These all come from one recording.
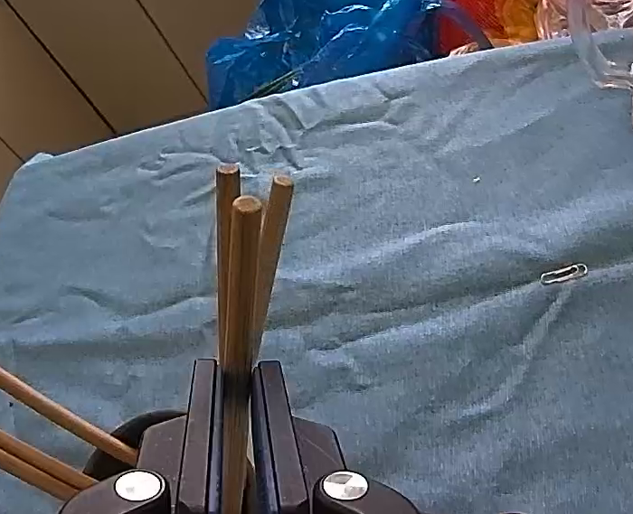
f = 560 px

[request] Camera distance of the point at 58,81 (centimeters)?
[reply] 147.5 centimetres.
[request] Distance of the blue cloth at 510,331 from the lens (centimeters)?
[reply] 28.9 centimetres.
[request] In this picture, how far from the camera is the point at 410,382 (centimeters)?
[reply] 29.3 centimetres.
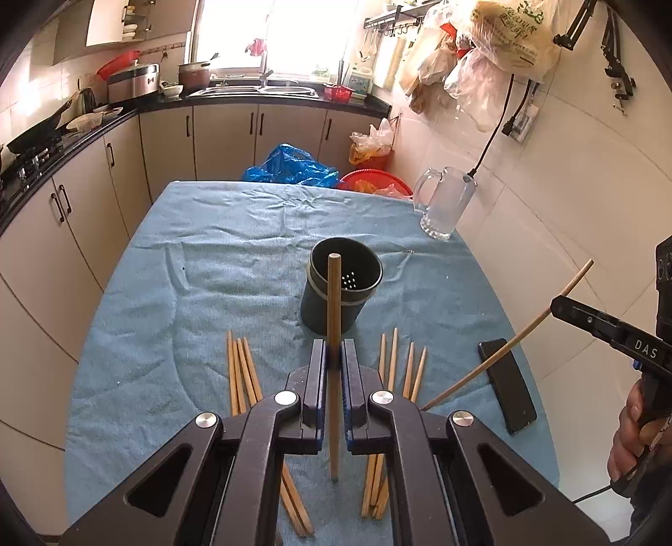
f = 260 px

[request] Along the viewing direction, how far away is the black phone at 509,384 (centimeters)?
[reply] 31.4 centimetres.
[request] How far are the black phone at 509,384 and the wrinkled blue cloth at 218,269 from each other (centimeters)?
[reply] 48.4 centimetres.
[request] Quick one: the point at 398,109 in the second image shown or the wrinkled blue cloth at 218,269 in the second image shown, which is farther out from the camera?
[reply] The point at 398,109 in the second image shown.
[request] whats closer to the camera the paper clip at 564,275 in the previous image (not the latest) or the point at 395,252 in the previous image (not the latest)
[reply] The paper clip at 564,275 in the previous image (not the latest).
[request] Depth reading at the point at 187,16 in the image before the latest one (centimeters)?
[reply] 135.0 centimetres.
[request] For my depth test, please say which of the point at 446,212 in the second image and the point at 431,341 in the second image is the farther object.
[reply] The point at 446,212 in the second image.
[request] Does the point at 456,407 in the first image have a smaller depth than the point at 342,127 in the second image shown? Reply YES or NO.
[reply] YES.
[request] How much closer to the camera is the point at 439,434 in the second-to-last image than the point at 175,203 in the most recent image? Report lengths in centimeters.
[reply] 16.8 centimetres.
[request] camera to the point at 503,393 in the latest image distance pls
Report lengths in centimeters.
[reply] 30.3 centimetres.
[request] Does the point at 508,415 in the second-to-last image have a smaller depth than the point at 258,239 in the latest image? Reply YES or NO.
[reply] YES.
